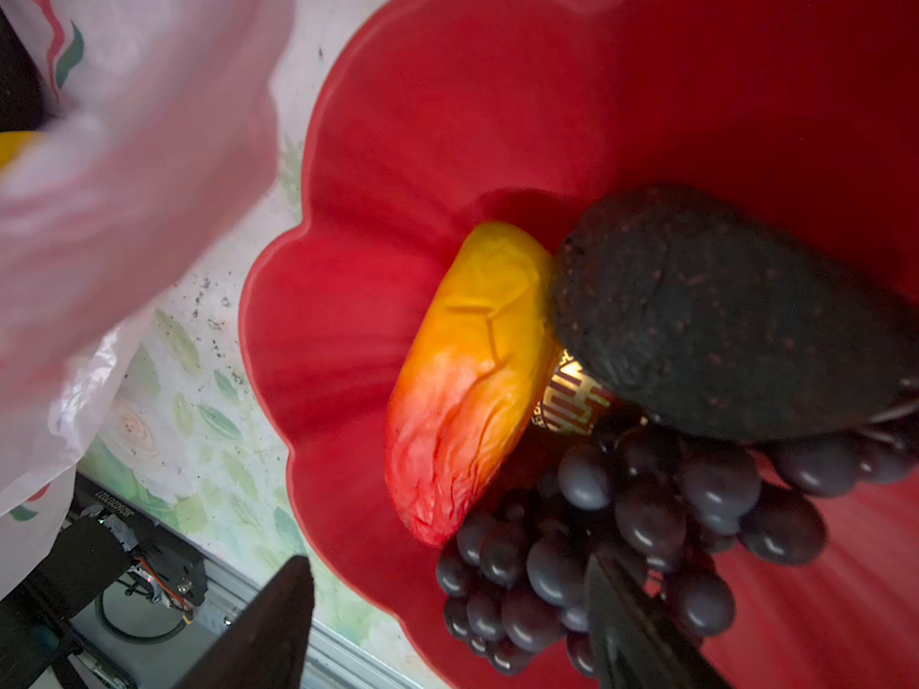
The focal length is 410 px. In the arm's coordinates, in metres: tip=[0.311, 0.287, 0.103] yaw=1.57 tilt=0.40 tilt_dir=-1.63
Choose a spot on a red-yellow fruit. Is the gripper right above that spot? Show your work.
Red-yellow fruit: at (471, 387)
Going straight down, the gripper lands at: (506, 451)
Offset right in the image ≈ -0.012 m
Offset up in the image ≈ 0.020 m
Image right, in the arm's axes = (cos(yaw), sin(yaw)) = (cos(1.57), sin(1.57)) = (0.001, 1.000)
Image up, in the arm's axes = (-sin(yaw), cos(yaw)) = (-1.000, 0.001)
Move = offset right × image right + offset up × image up = -0.012 × (0.001, 1.000) + 0.020 × (-1.000, 0.001) = (-0.020, -0.012) m
Target = tip + move = (0.311, 0.287) + (-0.020, -0.012) = (0.291, 0.275) m
Length of the move = √((-0.020)² + (-0.012)²) = 0.023 m
Lined up (within 0.02 m)? 0.023 ≥ 0.02, so no
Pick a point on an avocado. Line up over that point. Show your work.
Avocado: at (719, 318)
Going straight down, the gripper lands at: (506, 451)
Offset right in the image ≈ 0.045 m
Offset up in the image ≈ 0.055 m
Image right, in the arm's axes = (cos(yaw), sin(yaw)) = (cos(1.57), sin(1.57)) = (0.001, 1.000)
Image up, in the arm's axes = (-sin(yaw), cos(yaw)) = (-1.000, 0.001)
Move = offset right × image right + offset up × image up = 0.045 × (0.001, 1.000) + 0.055 × (-1.000, 0.001) = (-0.055, 0.045) m
Target = tip + move = (0.311, 0.287) + (-0.055, 0.045) = (0.256, 0.332) m
Length of the move = √((-0.055)² + 0.045²) = 0.071 m
Lined up already (within 0.02 m)? 0.071 ≥ 0.02, so no
